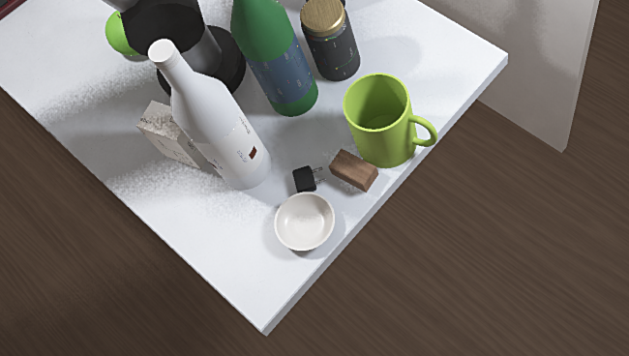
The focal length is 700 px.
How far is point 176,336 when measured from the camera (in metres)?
1.704

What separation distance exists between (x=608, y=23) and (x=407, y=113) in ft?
3.769

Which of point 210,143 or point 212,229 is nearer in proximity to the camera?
point 210,143

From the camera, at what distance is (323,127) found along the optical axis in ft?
3.393

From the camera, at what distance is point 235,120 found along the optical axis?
88.7 cm

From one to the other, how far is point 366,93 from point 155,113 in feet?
0.978

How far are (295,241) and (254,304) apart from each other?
0.101 m

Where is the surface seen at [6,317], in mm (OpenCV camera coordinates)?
(-787, 357, 1830)

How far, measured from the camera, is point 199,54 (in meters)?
1.028

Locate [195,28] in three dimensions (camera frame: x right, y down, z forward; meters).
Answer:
(-0.160, -0.202, 0.949)

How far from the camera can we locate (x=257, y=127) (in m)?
1.060

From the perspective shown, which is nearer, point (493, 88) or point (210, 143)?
point (210, 143)

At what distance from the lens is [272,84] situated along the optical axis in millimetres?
972

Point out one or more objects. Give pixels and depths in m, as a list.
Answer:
- jar (330, 38): 0.958 m
- block (353, 170): 0.963 m
- bowl (304, 221): 0.975 m
- bottle (267, 41): 0.885 m

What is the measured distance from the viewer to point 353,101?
0.945 m

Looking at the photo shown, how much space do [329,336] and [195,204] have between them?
706 millimetres

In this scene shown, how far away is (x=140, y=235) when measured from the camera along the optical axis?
1.840 metres
